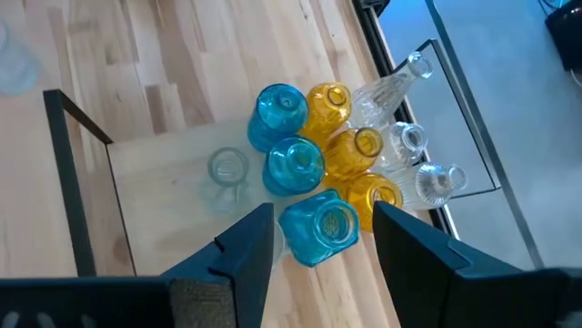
tool tip to the teal vase located at x=320, y=228 along axis:
5.6in
gripper-frame up/down to the teal vase located at x=320, y=228:
down: 3.8in
